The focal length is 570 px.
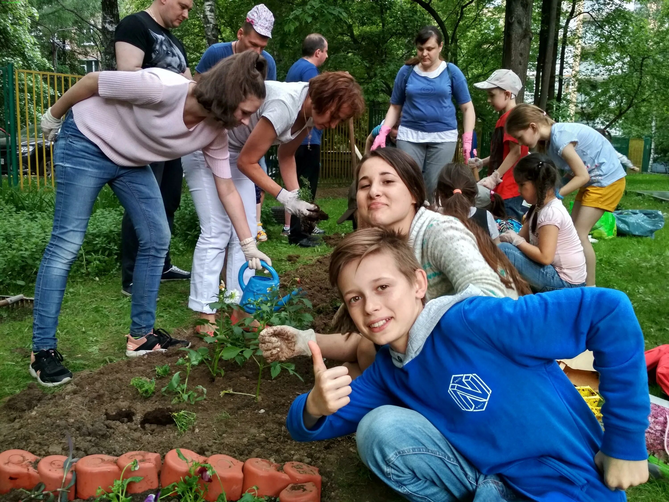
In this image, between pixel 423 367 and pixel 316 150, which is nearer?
pixel 423 367

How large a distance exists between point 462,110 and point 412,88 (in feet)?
1.90

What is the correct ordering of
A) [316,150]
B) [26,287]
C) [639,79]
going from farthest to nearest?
[639,79] > [316,150] > [26,287]

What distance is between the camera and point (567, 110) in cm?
1287

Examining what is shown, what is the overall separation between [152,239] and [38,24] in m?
25.7

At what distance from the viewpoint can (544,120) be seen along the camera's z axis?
409 cm

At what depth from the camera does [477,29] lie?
18.6 meters

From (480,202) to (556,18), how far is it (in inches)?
470

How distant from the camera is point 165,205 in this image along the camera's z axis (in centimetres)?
434

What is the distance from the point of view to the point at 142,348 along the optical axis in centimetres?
285

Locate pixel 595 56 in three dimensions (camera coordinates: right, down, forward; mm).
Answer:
(8277, -6164, 18031)

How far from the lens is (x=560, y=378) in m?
1.58

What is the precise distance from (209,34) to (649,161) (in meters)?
28.1

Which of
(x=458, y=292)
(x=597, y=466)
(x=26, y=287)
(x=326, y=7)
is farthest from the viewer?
(x=326, y=7)

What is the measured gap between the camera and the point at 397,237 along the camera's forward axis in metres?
1.85

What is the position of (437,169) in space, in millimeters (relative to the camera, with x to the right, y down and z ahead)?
(893, -710, 4930)

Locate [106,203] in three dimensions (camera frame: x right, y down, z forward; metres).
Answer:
(-2.49, -0.52, 6.23)

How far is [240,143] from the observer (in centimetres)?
341

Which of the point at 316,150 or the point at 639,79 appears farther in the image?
the point at 639,79

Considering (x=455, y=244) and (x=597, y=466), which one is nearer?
(x=597, y=466)

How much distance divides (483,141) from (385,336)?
1635cm

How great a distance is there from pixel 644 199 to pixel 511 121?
30.1 feet

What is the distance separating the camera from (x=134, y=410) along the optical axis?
2252 millimetres
